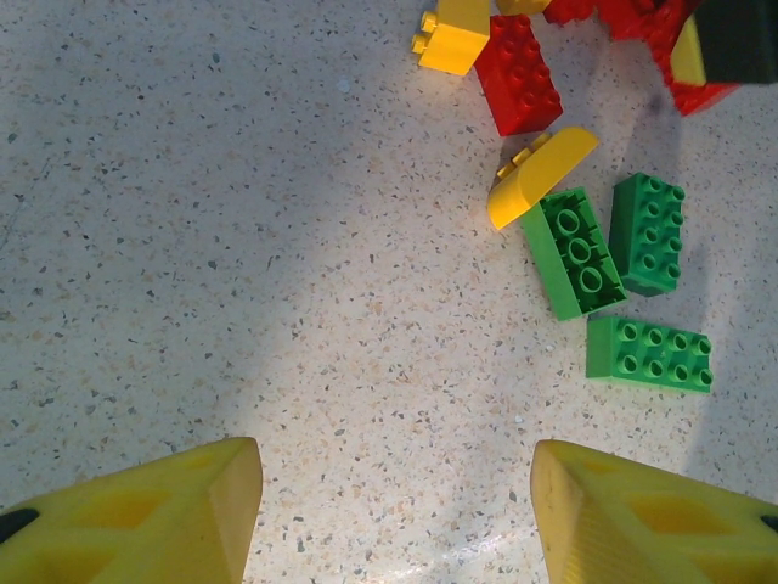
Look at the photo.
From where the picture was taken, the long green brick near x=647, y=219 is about 26 centimetres away.
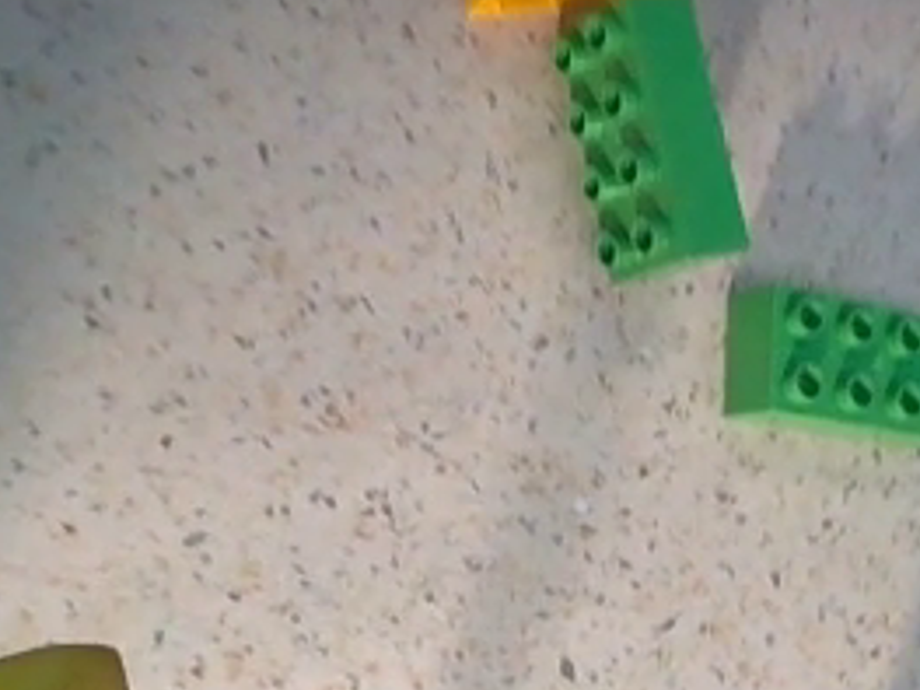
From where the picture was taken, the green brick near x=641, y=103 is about 31 centimetres away.
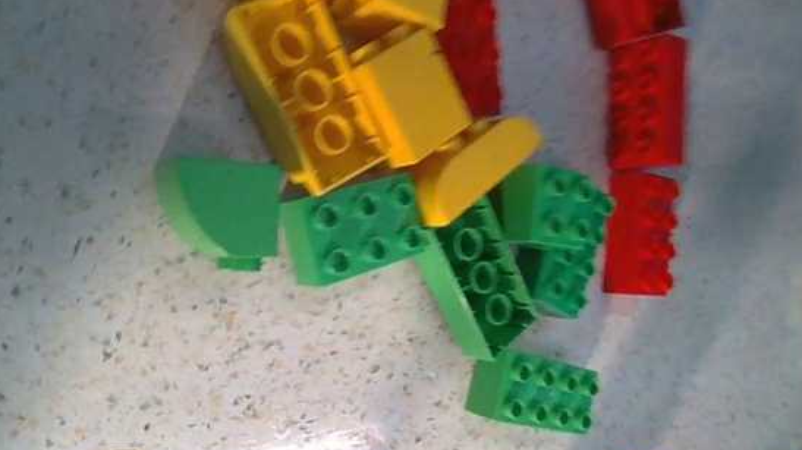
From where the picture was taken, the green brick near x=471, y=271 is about 23 centimetres away.
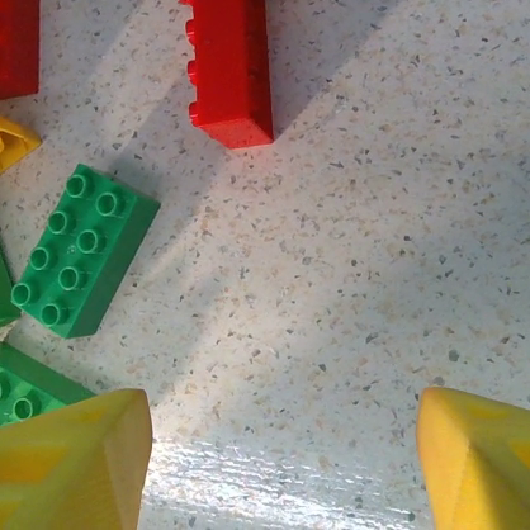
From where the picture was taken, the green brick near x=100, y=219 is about 19 centimetres away.
